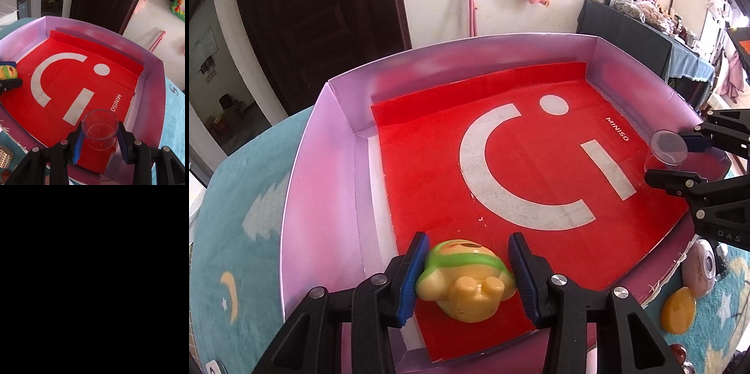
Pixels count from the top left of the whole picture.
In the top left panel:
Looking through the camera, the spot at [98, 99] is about 6.2 in away.
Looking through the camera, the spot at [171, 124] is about 6.2 in away.
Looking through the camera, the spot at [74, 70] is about 7.2 in away.
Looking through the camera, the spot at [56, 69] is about 7.0 in away.
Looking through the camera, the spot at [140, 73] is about 7.4 in away.
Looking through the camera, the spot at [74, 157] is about 2.5 in away.
